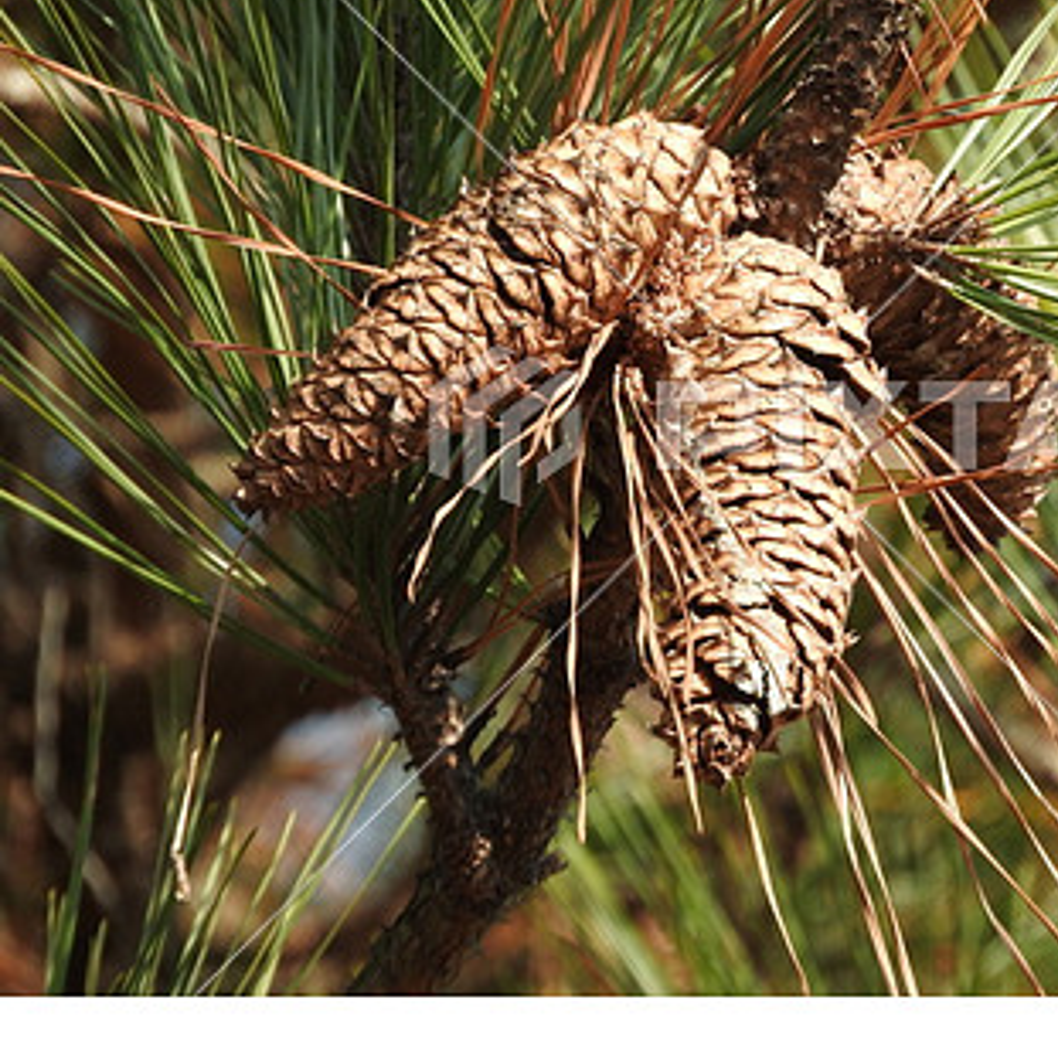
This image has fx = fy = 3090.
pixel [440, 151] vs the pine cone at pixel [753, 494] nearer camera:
pine cone at pixel [753, 494]
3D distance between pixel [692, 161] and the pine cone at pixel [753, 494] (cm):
7
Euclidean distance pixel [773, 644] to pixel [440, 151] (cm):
15
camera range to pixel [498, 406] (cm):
54
